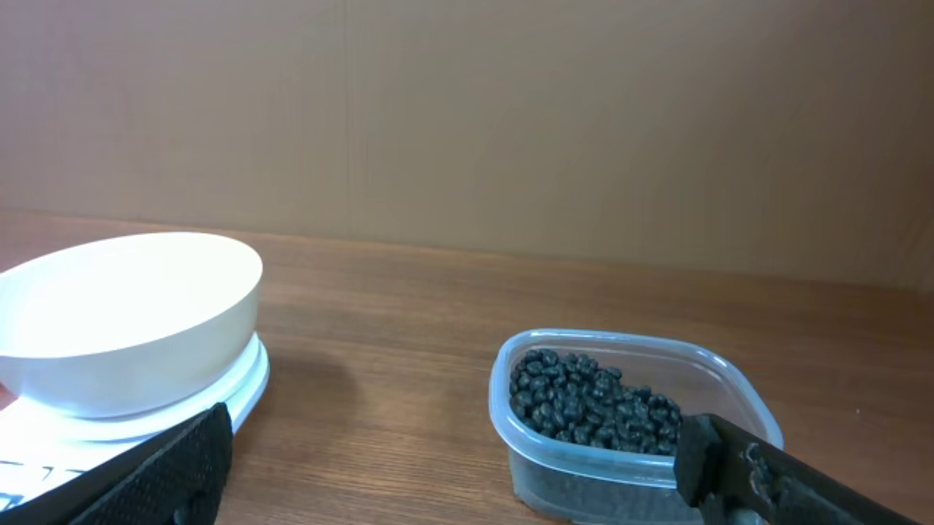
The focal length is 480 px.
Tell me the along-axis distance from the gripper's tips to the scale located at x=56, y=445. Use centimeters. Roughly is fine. 14 cm
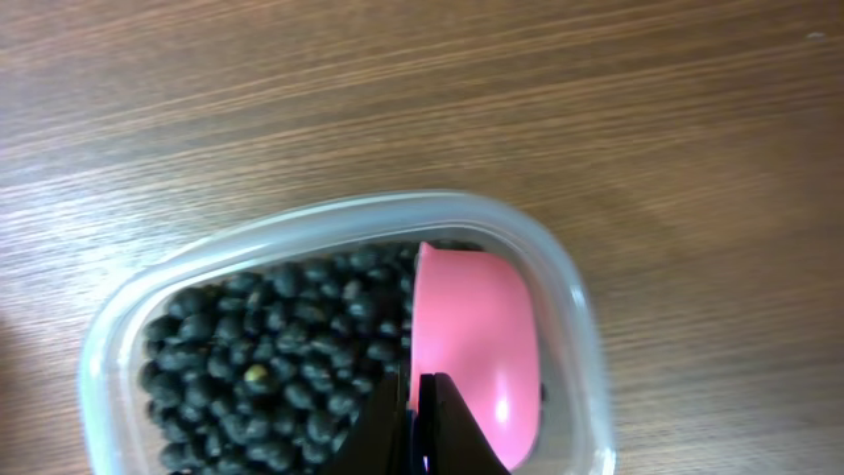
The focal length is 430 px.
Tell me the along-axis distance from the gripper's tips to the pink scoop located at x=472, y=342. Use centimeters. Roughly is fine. 3 cm
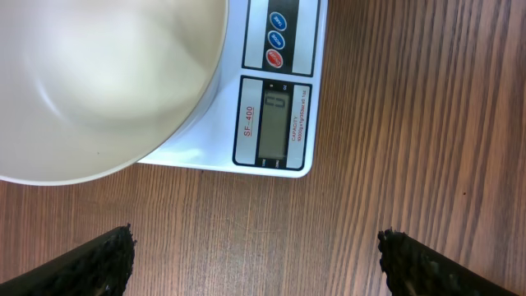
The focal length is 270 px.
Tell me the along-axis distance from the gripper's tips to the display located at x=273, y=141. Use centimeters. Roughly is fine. 12 cm
